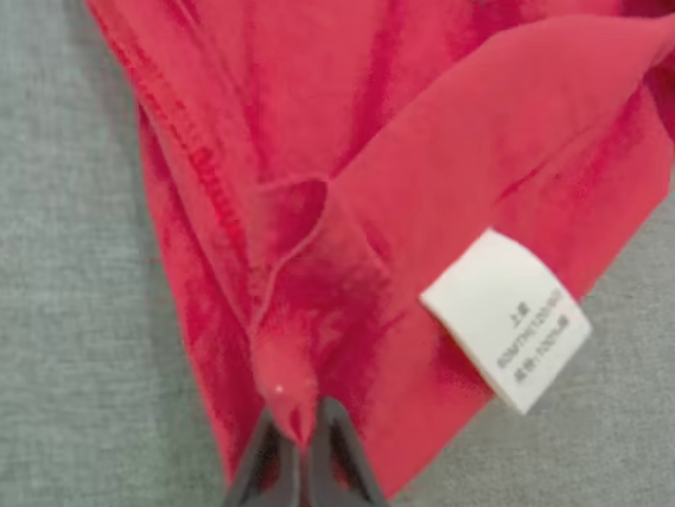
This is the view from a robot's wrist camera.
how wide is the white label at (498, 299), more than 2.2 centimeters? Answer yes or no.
yes
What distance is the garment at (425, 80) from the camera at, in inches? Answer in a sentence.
The garment at (425, 80) lies at roughly 5.9 inches from the camera.
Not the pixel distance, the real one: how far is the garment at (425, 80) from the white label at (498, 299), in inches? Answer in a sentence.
Between the garment at (425, 80) and the white label at (498, 299), the distance is 2.4 inches.
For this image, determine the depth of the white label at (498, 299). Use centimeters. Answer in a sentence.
Relative to the camera, the white label at (498, 299) sits at a depth of 13.6 centimeters.
